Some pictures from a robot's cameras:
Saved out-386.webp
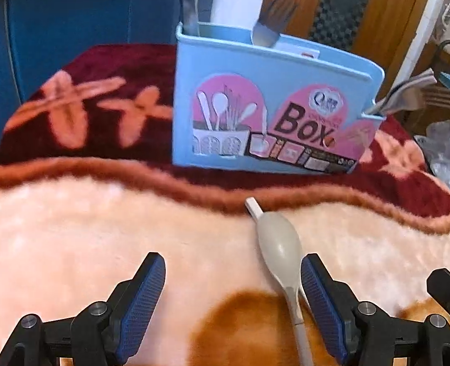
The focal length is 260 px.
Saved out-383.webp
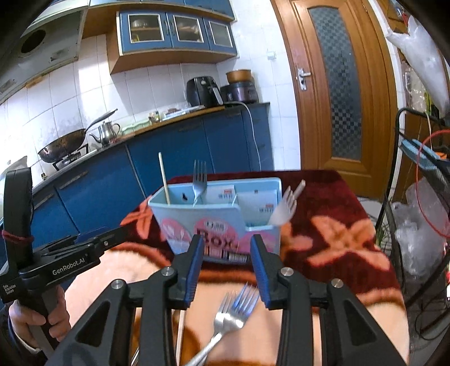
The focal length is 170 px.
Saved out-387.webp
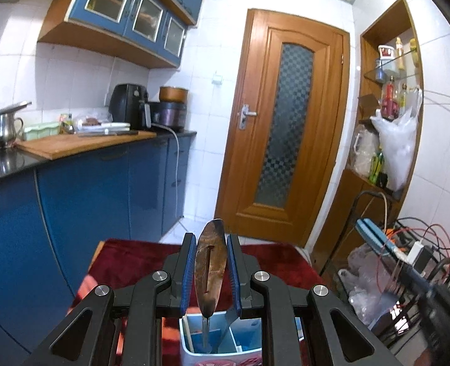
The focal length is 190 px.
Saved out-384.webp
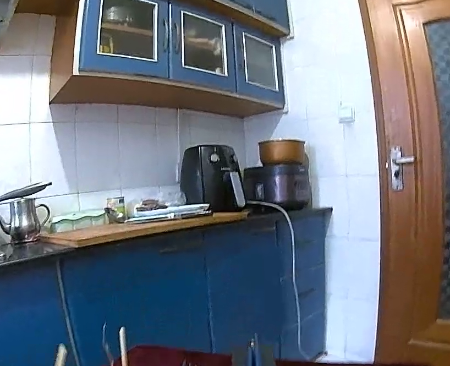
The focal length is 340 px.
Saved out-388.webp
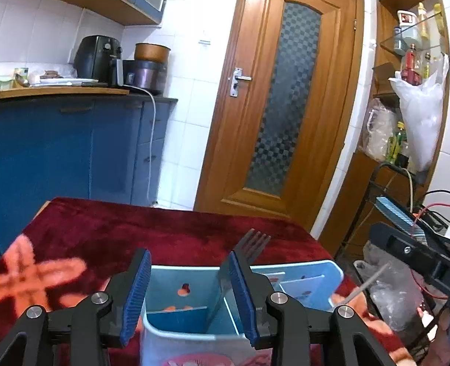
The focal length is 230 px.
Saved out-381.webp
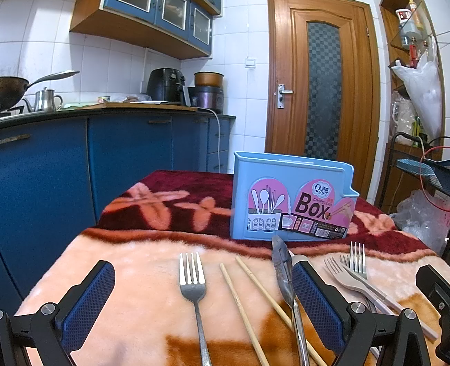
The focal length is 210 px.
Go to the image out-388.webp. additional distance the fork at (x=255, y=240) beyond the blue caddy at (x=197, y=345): 63 mm
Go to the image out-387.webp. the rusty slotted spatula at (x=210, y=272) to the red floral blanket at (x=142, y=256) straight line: 361 mm
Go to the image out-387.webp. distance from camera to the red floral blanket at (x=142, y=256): 399 mm
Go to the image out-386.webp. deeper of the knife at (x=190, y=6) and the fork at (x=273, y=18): the fork
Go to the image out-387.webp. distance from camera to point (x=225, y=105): 1390 mm
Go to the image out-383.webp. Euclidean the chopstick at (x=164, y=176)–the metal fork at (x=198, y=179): 67 mm
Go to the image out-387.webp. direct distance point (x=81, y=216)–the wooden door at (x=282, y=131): 1307 mm
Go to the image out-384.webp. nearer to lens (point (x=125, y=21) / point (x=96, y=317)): point (x=96, y=317)
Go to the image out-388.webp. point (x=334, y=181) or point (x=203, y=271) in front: point (x=203, y=271)
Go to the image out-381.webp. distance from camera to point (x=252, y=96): 1556 mm
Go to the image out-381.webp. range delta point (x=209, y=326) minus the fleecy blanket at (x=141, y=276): -44 mm
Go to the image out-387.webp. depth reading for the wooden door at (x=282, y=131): 1318 mm
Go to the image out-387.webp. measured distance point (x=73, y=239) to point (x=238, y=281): 735 mm
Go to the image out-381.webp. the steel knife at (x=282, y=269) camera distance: 201 mm
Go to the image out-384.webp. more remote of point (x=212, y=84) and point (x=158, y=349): point (x=212, y=84)
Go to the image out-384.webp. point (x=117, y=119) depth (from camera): 1415 mm
